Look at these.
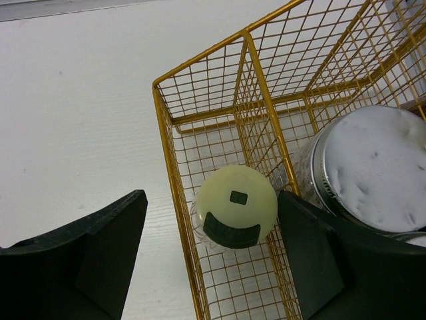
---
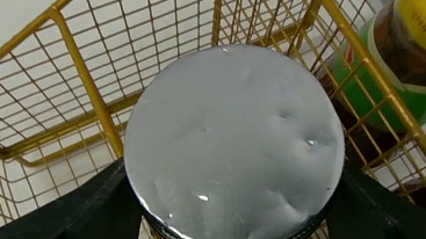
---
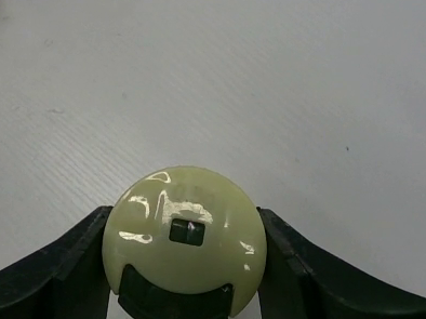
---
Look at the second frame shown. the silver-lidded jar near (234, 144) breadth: 5.5 centimetres
